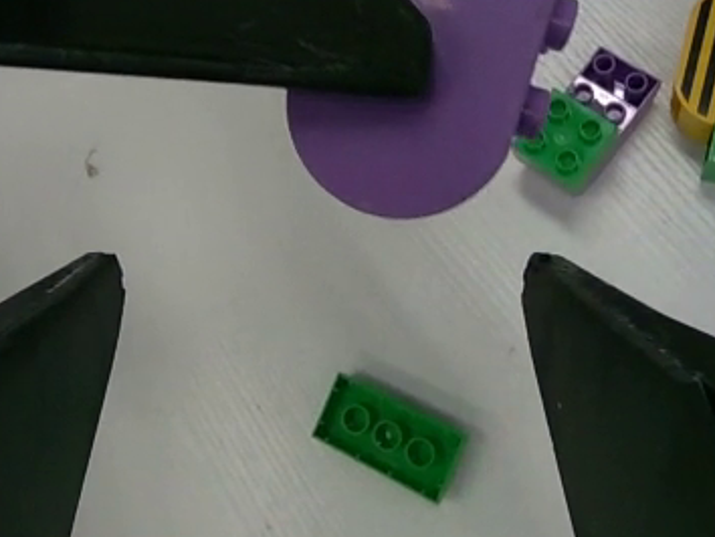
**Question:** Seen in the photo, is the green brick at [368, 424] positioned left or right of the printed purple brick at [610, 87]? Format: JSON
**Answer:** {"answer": "left"}

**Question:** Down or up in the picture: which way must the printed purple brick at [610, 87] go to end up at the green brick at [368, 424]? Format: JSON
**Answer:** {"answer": "down"}

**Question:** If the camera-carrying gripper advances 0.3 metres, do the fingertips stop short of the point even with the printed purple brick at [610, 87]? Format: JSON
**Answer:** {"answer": false}

